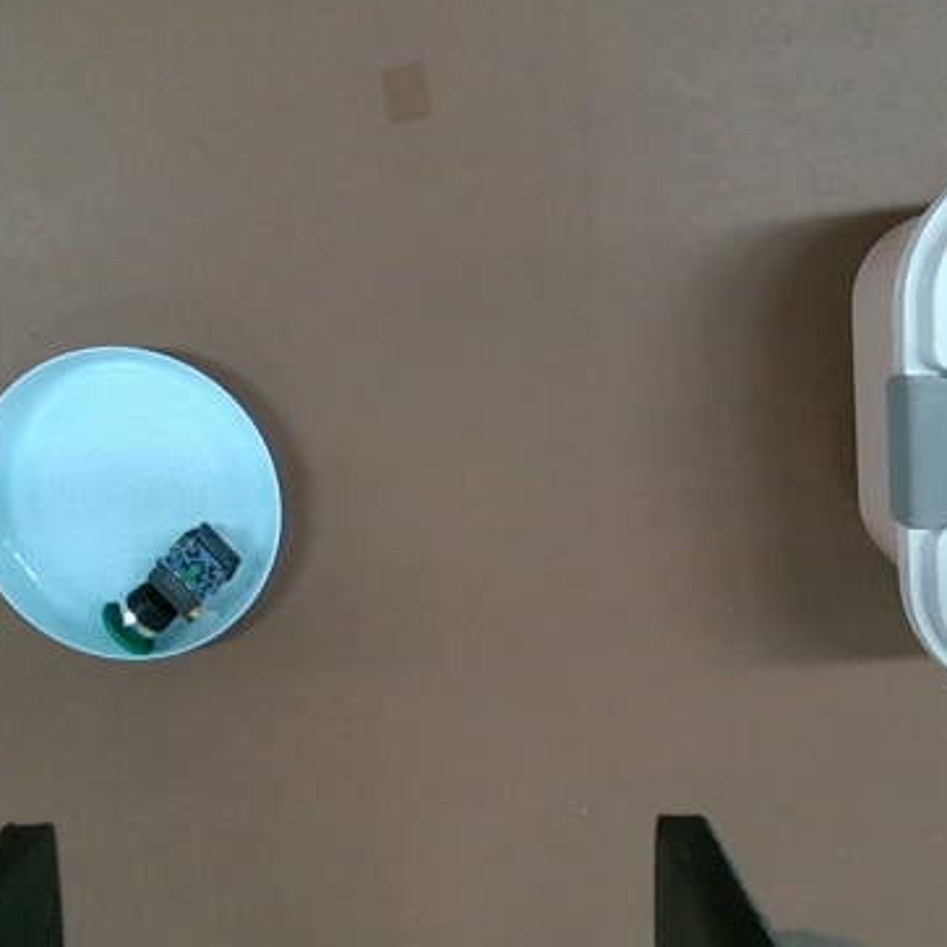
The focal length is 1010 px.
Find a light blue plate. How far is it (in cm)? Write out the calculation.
Position in the image: (116, 447)
Edge pixels: (9, 389), (238, 618)
Apparent size = √((238 − 9)² + (618 − 389)²) = 324 px
Real size ≈ 18.5 cm
Distance = focal length × real size / apparent size = 1010 × 18.5 / 324 = 57.7 cm
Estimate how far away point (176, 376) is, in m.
0.575
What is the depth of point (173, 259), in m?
0.569
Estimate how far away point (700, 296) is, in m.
0.556
